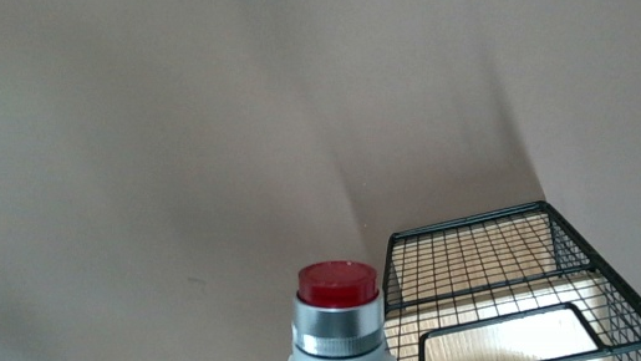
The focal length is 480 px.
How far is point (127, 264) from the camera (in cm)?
53.1
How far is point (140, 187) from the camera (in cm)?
50.1
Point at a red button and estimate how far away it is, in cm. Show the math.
Position in the image: (334, 285)
Edge pixels: (299, 285), (376, 285)
Size in pixels = 376 - 299 = 77 px
Actual size ~ 2.2 cm
Depth = focal length * actual size / size in pixels = 480 * 2.2 / 77 = 13.7 cm
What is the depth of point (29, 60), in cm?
47.2
